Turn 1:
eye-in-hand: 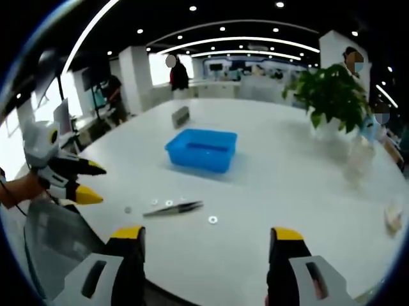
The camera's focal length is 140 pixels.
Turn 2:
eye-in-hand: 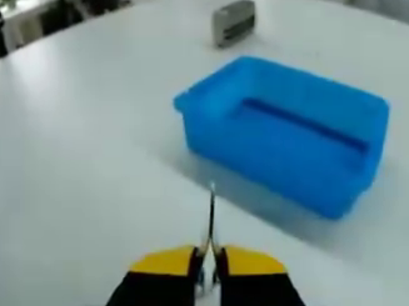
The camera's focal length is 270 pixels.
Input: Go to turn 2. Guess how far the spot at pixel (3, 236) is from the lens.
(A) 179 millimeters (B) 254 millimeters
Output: A
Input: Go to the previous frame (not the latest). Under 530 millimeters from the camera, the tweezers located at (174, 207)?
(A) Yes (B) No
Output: A
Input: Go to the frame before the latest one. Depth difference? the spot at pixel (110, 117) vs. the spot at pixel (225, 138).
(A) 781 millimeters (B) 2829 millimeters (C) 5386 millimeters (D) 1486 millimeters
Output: D
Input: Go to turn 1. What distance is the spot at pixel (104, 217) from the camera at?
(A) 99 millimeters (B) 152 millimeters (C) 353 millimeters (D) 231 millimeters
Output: D
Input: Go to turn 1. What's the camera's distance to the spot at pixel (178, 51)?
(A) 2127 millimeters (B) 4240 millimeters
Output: B
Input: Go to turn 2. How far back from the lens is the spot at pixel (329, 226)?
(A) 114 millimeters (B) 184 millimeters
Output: B
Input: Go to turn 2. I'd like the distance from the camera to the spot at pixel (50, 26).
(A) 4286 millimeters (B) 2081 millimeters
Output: B
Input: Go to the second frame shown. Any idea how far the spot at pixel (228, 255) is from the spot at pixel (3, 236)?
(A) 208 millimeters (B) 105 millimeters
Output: A
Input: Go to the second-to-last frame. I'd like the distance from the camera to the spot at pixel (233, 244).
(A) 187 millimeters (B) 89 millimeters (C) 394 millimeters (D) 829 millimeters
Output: A
